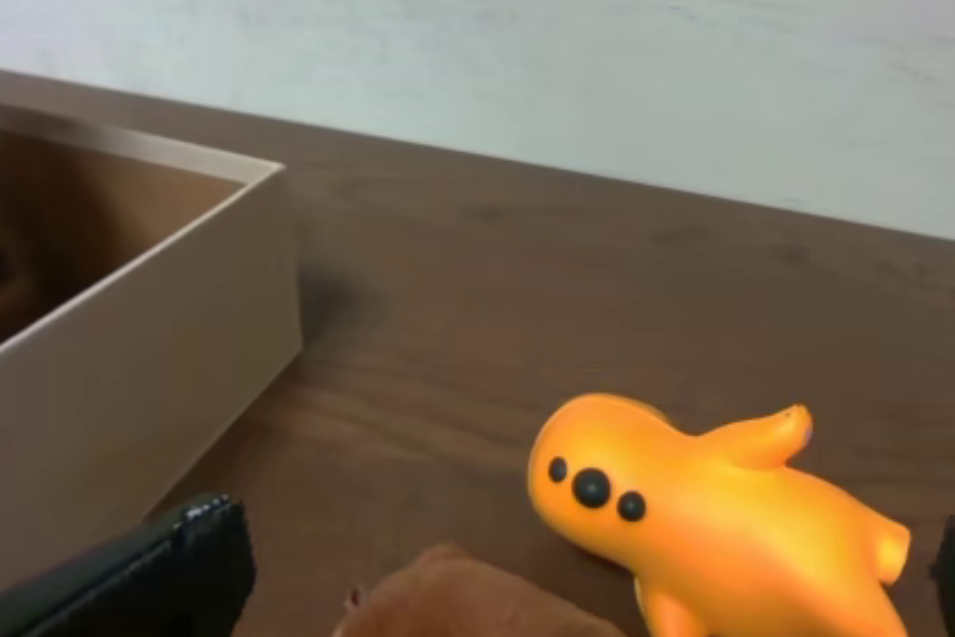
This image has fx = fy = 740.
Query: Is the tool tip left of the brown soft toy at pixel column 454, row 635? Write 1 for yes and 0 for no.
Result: 0
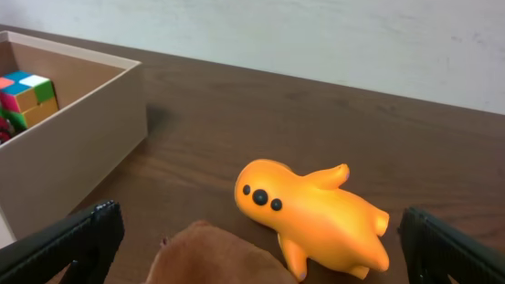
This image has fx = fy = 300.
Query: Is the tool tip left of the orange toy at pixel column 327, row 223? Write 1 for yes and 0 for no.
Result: 1
